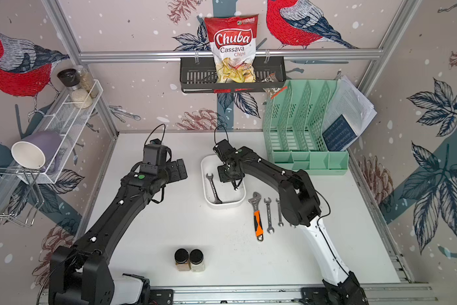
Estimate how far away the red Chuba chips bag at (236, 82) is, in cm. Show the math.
True span: about 14.3 cm
Endpoints: (217, 82), (255, 82)
Apparent span = 255 - 217 = 38 px
Focal length: about 240 px
Distance from the camera = focal length * true span / apparent span = 240 * 14.3 / 38 = 90.3 cm
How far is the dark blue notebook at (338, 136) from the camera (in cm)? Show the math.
True span: about 11.9 cm
Endpoints: (329, 126), (346, 145)
Apparent span = sqrt((346 - 329)^2 + (145 - 126)^2) = 25 px
Distance from the camera = focal length * true span / apparent span = 240 * 11.9 / 25 = 114.2 cm
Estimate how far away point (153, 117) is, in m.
1.228
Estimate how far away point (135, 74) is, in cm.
105.4
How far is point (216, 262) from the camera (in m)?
0.835
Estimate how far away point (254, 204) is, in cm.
96.2
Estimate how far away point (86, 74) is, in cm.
87.1
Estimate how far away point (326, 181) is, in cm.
103.7
